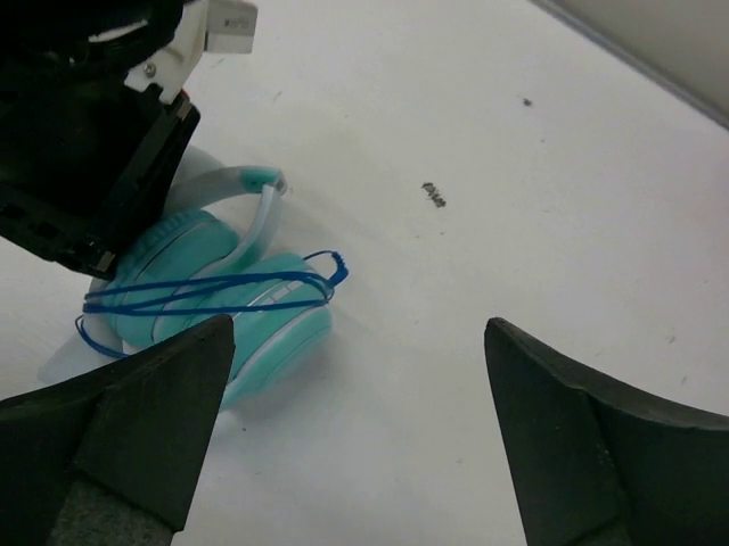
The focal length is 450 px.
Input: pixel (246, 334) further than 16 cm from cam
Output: yes
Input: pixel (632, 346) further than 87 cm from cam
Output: no
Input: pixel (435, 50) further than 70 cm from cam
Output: no
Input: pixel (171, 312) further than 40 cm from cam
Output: no
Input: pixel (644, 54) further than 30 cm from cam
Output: yes
